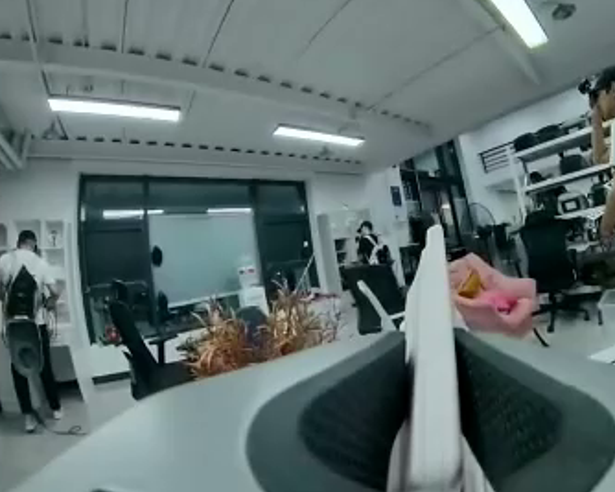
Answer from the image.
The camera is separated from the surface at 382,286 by 7 feet.
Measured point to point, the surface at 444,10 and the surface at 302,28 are 4 feet apart.
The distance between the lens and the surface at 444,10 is 5 feet.
